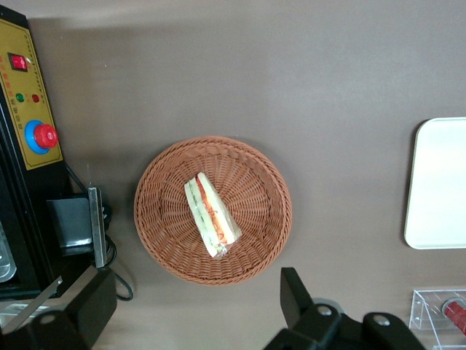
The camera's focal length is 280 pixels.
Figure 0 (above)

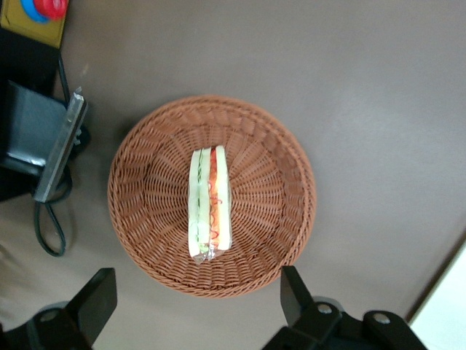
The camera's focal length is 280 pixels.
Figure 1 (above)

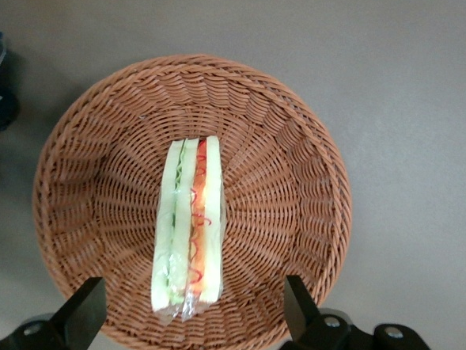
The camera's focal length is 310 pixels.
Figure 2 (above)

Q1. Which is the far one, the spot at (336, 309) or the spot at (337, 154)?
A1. spot at (336, 309)

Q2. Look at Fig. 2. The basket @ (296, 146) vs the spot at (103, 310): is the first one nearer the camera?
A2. no

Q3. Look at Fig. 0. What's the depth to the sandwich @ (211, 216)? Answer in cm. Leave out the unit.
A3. 48

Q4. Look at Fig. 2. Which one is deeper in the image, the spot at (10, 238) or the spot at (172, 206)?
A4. spot at (10, 238)

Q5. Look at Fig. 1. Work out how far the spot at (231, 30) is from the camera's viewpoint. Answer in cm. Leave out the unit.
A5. 40

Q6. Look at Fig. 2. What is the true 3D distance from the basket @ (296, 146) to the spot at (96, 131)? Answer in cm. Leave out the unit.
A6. 19

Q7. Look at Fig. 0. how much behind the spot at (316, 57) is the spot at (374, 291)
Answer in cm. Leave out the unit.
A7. 12

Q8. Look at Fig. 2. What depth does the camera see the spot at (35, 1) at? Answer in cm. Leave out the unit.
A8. 31

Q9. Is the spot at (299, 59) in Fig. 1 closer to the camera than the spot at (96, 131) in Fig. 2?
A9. no

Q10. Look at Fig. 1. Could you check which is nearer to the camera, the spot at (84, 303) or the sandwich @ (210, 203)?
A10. spot at (84, 303)

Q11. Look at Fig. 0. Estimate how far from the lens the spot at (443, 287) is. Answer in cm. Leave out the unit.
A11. 61

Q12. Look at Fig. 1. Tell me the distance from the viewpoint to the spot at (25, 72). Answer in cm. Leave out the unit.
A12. 37

